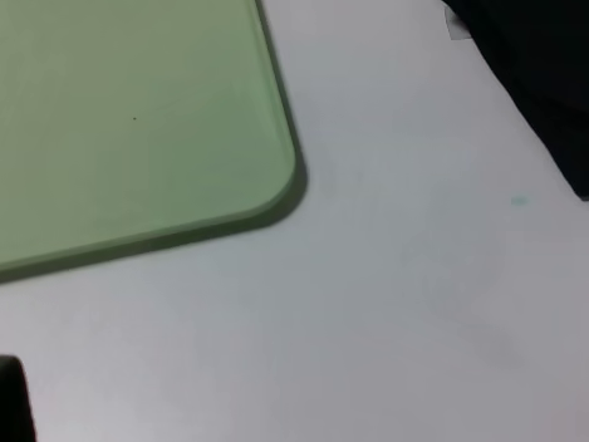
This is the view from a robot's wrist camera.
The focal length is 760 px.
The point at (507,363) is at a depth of 0.367m.
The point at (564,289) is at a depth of 0.384m.
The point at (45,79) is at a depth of 0.466m.
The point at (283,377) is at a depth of 0.370m.
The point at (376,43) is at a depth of 0.473m.
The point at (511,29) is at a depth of 0.443m.
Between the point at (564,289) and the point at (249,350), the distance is 0.161m.
